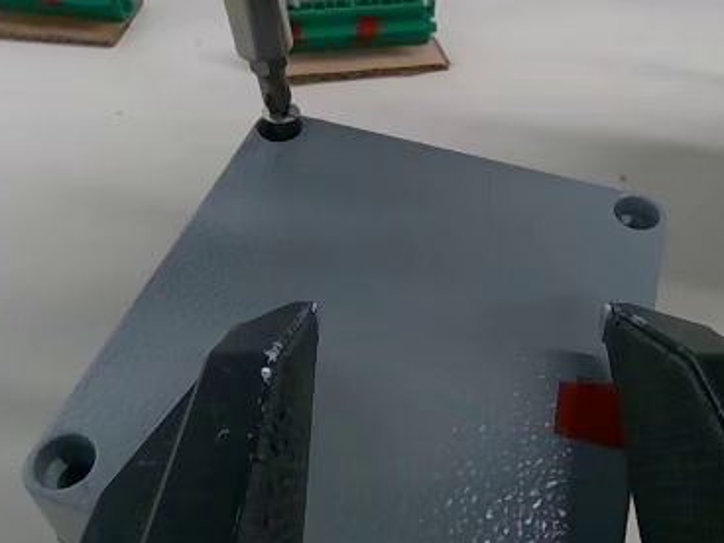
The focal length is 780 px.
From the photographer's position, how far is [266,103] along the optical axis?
12.9cm

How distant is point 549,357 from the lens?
0.105 m

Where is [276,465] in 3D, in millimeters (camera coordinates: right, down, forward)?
(-8, 18, 73)

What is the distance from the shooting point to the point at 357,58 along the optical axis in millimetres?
233

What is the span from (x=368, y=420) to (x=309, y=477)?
11 millimetres

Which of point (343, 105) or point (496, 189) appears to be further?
point (343, 105)

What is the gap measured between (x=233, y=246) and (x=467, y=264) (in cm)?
3.5

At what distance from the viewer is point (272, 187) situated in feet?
0.411

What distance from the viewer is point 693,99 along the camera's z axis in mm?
232

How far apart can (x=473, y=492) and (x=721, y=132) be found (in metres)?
0.172

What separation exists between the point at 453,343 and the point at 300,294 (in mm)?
23

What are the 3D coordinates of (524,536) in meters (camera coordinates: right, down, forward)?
(0.019, 0.030, 0.089)

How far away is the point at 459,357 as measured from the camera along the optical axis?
105 millimetres

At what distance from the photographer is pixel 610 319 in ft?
0.321

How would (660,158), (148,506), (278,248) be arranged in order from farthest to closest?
(660,158)
(278,248)
(148,506)

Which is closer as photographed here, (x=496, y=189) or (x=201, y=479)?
(x=201, y=479)

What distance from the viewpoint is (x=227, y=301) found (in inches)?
4.36

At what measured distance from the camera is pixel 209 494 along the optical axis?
0.204 ft

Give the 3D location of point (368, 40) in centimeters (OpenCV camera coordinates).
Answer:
(0.2, -7.0, 23.4)

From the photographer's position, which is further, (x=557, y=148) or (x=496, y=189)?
(x=557, y=148)

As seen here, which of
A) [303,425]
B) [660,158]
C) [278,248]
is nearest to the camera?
[303,425]

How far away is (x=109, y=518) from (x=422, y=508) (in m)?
0.040

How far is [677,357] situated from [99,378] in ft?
0.231
